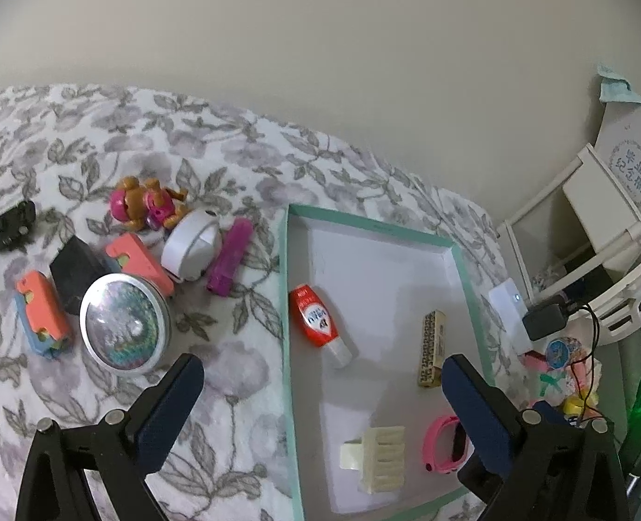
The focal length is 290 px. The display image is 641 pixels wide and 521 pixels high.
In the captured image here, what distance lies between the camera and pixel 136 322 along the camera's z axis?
157 mm

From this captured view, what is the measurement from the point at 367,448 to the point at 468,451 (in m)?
0.164

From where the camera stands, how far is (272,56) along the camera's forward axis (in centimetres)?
33.0

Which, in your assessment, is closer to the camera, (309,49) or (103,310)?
(103,310)

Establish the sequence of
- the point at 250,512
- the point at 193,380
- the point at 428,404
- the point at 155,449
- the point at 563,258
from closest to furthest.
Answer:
1. the point at 155,449
2. the point at 193,380
3. the point at 250,512
4. the point at 428,404
5. the point at 563,258

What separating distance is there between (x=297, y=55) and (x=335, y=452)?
0.469 m

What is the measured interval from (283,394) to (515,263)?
0.529 m

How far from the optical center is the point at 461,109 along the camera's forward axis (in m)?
0.374

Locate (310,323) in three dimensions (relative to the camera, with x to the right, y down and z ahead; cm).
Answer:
(-0.8, 5.0, 22.5)

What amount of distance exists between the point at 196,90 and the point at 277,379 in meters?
0.426

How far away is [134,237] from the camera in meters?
0.202

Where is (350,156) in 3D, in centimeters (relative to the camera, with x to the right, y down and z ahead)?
(4.5, -15.7, 40.7)

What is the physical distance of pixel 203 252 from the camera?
23.0 centimetres

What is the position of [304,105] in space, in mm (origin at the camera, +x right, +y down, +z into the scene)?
(-24, -238, 392)

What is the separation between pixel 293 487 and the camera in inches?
6.07

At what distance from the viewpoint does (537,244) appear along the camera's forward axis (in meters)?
0.598

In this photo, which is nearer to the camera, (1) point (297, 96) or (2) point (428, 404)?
(2) point (428, 404)

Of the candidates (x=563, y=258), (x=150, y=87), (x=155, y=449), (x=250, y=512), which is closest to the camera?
(x=155, y=449)

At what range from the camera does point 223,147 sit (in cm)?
32.1

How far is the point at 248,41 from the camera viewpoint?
311mm

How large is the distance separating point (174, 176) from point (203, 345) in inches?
7.12

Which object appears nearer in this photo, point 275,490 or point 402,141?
point 275,490

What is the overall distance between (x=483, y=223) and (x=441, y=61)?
12.02 inches
